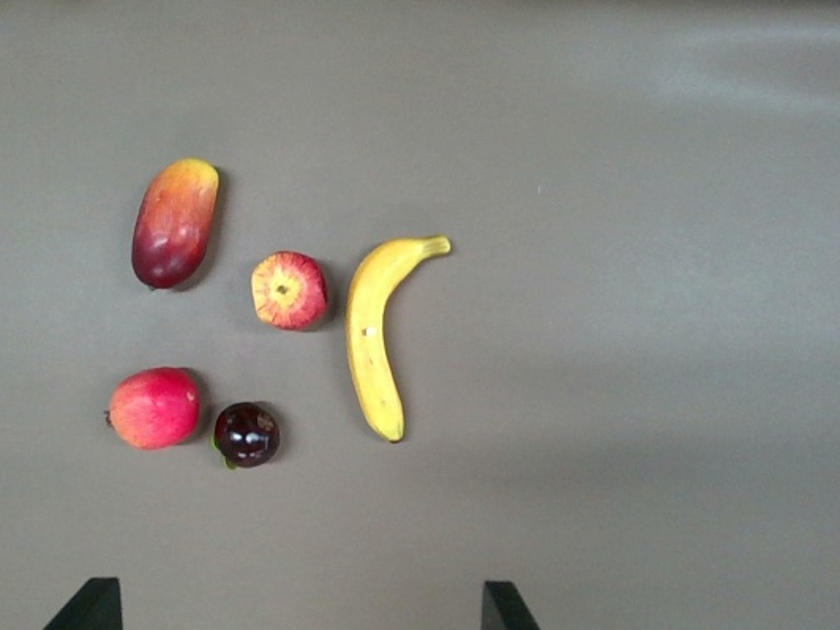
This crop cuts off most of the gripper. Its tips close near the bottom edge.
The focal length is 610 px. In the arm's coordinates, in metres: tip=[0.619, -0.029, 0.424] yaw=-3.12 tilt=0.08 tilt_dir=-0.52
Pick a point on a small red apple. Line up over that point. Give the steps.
Small red apple: pixel (288, 280)
Spot straight below the gripper: (359, 423)
Gap right in the picture ≈ -0.056 m
Gap up in the picture ≈ 0.131 m
Picture right, in the arm's axes = (cos(yaw), sin(yaw)) = (cos(-3.12), sin(-3.12)) = (-1.000, -0.022)
Picture up, in the arm's axes = (-sin(yaw), cos(yaw)) = (0.022, -1.000)
Move = gap right × picture right + gap up × picture up = -0.056 × (-1.000, -0.022) + 0.131 × (0.022, -1.000) = (0.059, -0.130) m
New position = tip + move = (0.619, -0.029) + (0.059, -0.130) = (0.678, -0.159) m
Distance to move = √(0.059² + (-0.130)²) = 0.143 m
Lined up before the move (within 0.02 m)? 0.143 ≥ 0.02, so no
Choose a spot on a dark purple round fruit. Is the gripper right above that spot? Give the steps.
Dark purple round fruit: pixel (245, 436)
Spot straight below the gripper: (359, 423)
Gap right in the picture ≈ -0.100 m
Gap up in the picture ≈ -0.005 m
Picture right, in the arm's axes = (cos(yaw), sin(yaw)) = (cos(-3.12), sin(-3.12)) = (-1.000, -0.022)
Picture up, in the arm's axes = (-sin(yaw), cos(yaw)) = (0.022, -1.000)
Move = gap right × picture right + gap up × picture up = -0.100 × (-1.000, -0.022) + (-0.005) × (0.022, -1.000) = (0.100, 0.007) m
New position = tip + move = (0.619, -0.029) + (0.100, 0.007) = (0.719, -0.022) m
Distance to move = √(0.100² + 0.007²) = 0.100 m
Lined up (within 0.02 m)? 0.100 ≥ 0.02, so no
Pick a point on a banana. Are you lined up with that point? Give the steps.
Banana: pixel (392, 259)
Spot straight below the gripper: (359, 423)
Gap right in the picture ≈ 0.033 m
Gap up in the picture ≈ 0.149 m
Picture right, in the arm's axes = (cos(yaw), sin(yaw)) = (cos(-3.12), sin(-3.12)) = (-1.000, -0.022)
Picture up, in the arm's axes = (-sin(yaw), cos(yaw)) = (0.022, -1.000)
Move = gap right × picture right + gap up × picture up = 0.033 × (-1.000, -0.022) + 0.149 × (0.022, -1.000) = (-0.030, -0.150) m
New position = tip + move = (0.619, -0.029) + (-0.030, -0.150) = (0.589, -0.179) m
Distance to move = √((-0.030)² + (-0.150)²) = 0.153 m
Lined up (within 0.02 m)? 0.153 ≥ 0.02, so no
